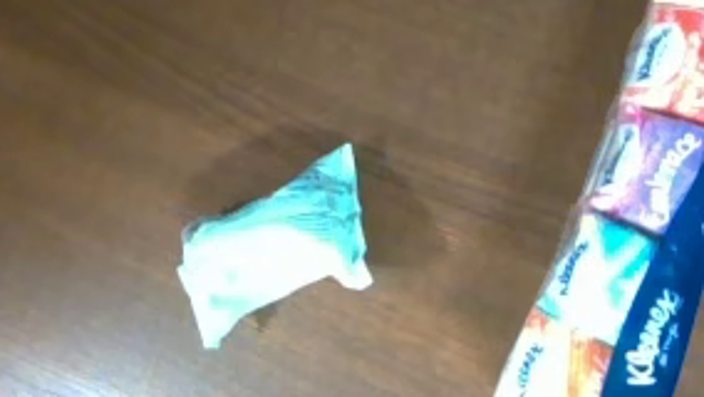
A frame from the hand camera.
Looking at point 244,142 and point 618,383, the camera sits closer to point 618,383.
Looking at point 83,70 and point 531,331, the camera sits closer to point 531,331.
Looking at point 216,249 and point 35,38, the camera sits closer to point 216,249.
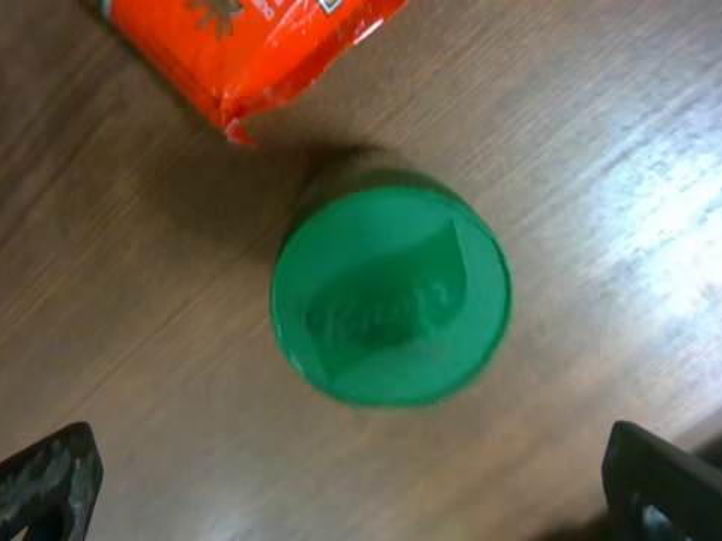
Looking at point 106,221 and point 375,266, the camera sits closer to point 375,266.
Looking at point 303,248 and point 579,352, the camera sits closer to point 303,248.
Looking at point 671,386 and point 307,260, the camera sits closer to point 307,260.
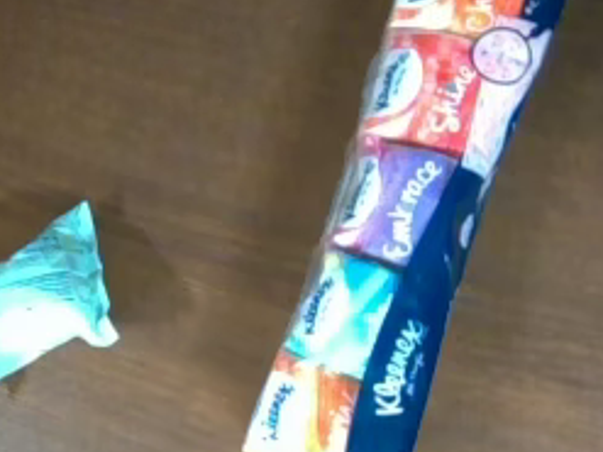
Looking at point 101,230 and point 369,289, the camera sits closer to point 369,289.
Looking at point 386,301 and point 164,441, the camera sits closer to point 386,301.
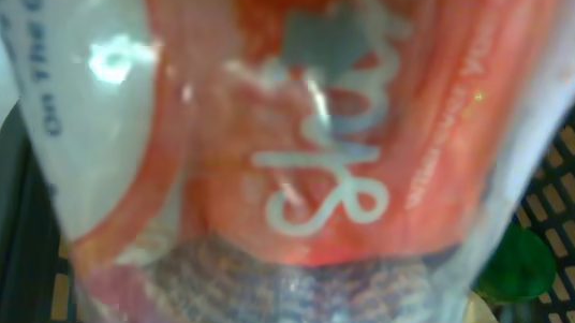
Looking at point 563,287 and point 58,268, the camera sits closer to point 58,268.
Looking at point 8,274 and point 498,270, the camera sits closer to point 8,274.
